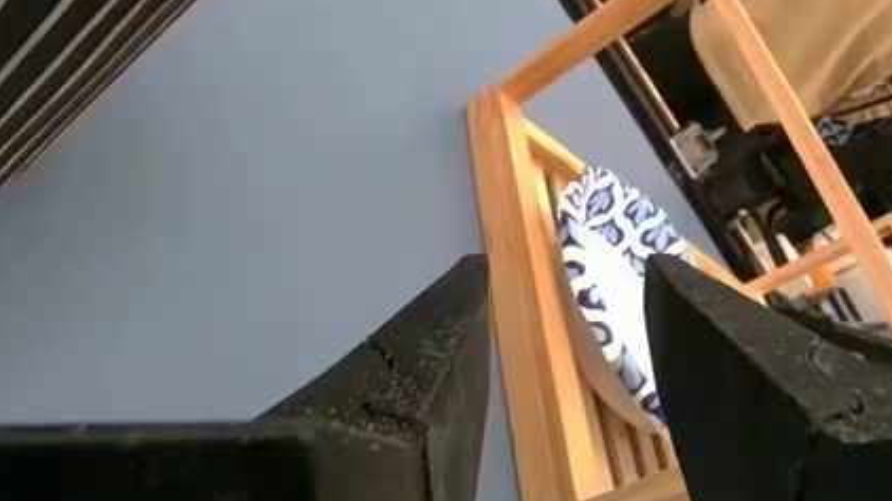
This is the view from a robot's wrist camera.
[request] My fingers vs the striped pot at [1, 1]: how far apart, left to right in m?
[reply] Close to 0.093 m to the left.
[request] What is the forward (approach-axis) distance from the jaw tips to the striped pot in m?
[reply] 0.016 m along the approach axis.
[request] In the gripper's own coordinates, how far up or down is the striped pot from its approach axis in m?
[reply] Estimate: 0.043 m up.
